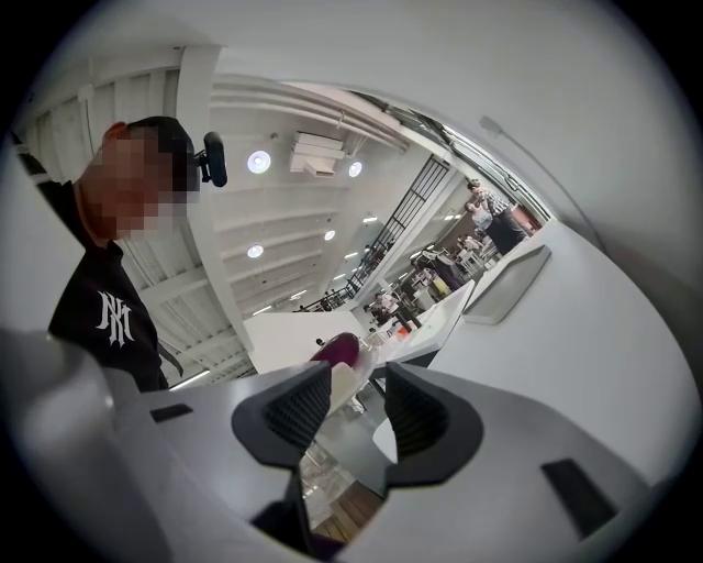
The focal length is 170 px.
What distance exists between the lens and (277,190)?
4.046 m

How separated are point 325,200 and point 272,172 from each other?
2189mm

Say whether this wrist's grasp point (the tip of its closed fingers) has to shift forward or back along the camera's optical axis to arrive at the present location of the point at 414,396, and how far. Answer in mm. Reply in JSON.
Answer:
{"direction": "back", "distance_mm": 37}

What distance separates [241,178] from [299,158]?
157.1cm

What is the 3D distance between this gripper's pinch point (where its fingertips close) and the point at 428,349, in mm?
653

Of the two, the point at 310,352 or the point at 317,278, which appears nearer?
the point at 310,352

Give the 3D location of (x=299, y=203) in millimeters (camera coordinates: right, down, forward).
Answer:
(-1761, -2458, 4853)

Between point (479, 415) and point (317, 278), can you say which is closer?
point (479, 415)

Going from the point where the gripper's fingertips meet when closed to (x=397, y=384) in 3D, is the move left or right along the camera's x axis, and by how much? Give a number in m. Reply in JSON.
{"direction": "right", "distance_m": 0.031}

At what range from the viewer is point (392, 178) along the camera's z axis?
17.574 ft

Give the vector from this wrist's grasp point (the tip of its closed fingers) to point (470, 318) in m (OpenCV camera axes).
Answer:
(0.441, 0.087, 0.428)

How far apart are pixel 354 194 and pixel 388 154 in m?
1.917

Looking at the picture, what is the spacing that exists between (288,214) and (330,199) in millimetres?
1633

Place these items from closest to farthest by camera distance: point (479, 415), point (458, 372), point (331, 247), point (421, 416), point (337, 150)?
point (479, 415) → point (421, 416) → point (458, 372) → point (337, 150) → point (331, 247)

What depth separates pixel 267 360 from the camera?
379.1 centimetres

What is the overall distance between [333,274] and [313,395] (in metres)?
7.284

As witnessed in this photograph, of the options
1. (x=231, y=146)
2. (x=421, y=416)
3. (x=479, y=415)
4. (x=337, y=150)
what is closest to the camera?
(x=479, y=415)

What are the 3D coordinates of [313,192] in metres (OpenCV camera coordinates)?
(-1.322, -2.846, 4.896)

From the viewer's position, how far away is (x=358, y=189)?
5.787 m

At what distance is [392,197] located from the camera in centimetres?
567.1

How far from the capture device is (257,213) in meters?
4.138

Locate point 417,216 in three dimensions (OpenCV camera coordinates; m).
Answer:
(2.245, -2.291, 5.406)

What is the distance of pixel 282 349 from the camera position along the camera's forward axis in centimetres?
416.7

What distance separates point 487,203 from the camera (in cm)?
245.7

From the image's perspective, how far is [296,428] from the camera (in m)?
0.066

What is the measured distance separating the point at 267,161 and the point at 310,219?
8.547 ft

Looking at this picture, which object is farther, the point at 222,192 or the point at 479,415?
the point at 222,192
